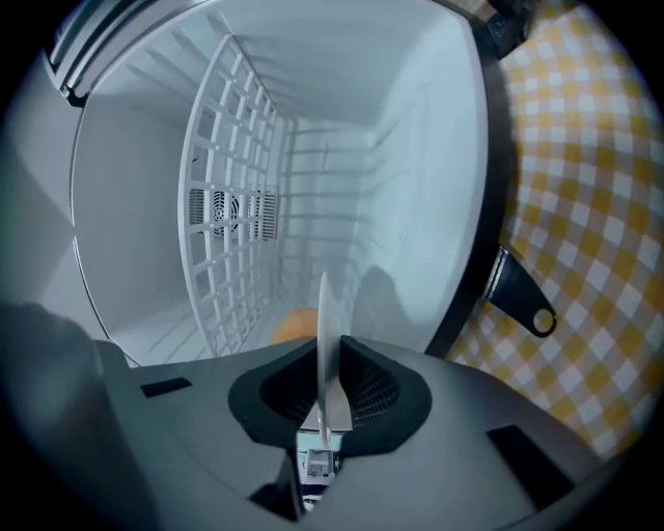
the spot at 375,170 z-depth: 20 centimeters.
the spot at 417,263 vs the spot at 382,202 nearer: The spot at 417,263.
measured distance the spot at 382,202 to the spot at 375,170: 7 centimeters.
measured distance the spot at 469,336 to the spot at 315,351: 11 centimeters.
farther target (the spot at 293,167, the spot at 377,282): The spot at 293,167.
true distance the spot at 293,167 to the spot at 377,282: 22 centimeters.
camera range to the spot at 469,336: 9 centimeters.
